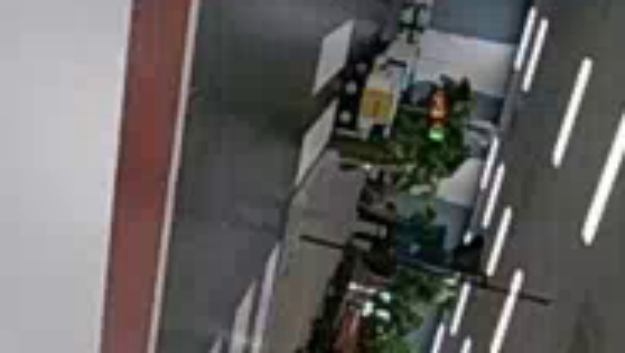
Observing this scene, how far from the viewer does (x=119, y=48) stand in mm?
522

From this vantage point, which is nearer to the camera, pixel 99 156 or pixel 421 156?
pixel 99 156

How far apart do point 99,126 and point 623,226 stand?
5873 millimetres

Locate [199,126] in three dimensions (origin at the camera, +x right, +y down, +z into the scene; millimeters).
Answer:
(-567, -250, 3591)

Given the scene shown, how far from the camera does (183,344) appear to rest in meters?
4.238

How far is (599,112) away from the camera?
7416 mm

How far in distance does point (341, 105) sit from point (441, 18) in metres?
4.346

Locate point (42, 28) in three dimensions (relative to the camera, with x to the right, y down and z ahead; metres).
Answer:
(-0.158, -0.086, 0.412)

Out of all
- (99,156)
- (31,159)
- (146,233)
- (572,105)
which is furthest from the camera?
(572,105)

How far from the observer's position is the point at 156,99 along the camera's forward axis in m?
2.929

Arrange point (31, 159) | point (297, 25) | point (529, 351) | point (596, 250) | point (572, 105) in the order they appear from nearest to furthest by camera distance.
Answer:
point (31, 159)
point (297, 25)
point (596, 250)
point (529, 351)
point (572, 105)

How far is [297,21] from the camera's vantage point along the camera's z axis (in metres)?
5.239

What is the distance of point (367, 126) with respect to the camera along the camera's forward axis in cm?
924.3

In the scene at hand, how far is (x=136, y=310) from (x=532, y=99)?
31.968 feet

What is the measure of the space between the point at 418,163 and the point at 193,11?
6.701m

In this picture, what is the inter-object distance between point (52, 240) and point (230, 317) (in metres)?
4.941

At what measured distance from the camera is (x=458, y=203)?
12.012 m

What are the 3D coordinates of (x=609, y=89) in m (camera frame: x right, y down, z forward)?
(2.834, -0.838, 7.271)

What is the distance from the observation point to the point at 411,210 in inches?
429.02

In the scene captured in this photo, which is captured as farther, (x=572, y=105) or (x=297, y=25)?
(x=572, y=105)

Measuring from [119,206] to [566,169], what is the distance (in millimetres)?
6341

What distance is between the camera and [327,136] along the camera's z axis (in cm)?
831.5
